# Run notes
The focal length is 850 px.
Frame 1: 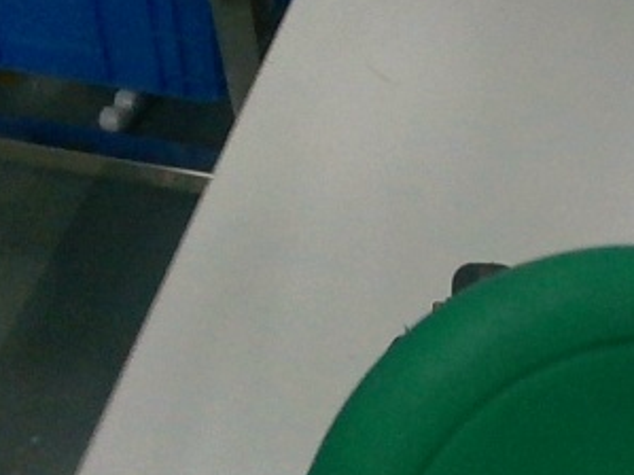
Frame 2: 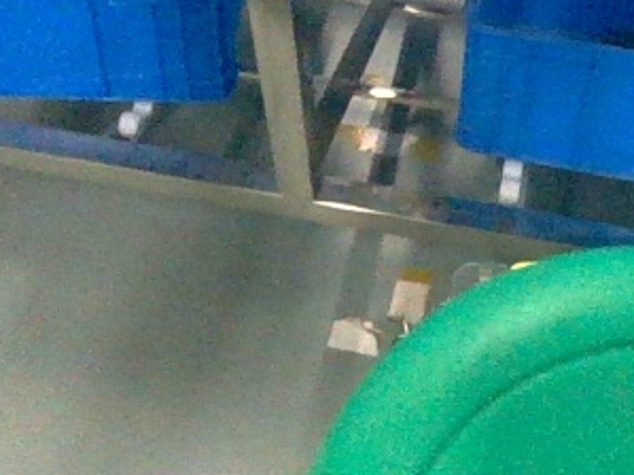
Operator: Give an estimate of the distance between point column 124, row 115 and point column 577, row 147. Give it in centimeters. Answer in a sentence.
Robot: From point column 124, row 115 to point column 577, row 147 it is 52.6 cm.
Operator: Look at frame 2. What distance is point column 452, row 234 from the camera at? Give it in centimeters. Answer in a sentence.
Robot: The image puts point column 452, row 234 at a depth of 91.6 cm.
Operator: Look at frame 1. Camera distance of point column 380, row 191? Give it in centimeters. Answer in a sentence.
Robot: The range from the camera to point column 380, row 191 is 35.2 cm.
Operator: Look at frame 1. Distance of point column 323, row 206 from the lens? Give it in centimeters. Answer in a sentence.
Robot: Point column 323, row 206 lies at roughly 35.0 cm from the camera.
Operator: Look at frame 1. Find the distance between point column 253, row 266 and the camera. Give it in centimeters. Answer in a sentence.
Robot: The camera is separated from point column 253, row 266 by 33.4 cm.
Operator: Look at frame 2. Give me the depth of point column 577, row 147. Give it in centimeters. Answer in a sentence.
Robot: Along the camera's viewing axis, point column 577, row 147 is 92.3 cm out.
